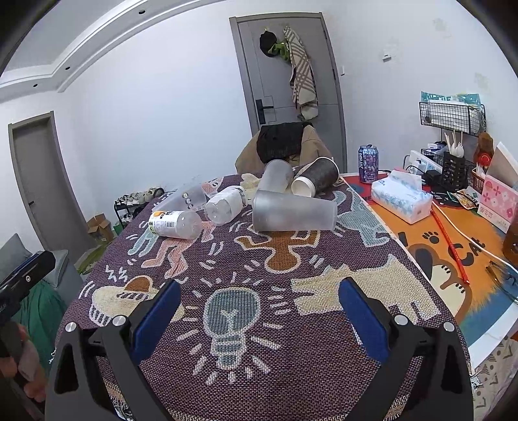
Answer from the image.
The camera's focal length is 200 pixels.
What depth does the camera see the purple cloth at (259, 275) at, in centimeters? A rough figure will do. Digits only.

30

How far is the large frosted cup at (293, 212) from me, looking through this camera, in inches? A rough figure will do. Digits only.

14

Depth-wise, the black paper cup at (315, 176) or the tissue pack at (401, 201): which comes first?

tissue pack

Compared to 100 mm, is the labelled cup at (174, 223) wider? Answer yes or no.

No.

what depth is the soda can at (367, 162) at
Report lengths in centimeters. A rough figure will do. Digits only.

51

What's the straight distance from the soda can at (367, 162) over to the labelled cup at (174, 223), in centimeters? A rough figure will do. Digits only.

54

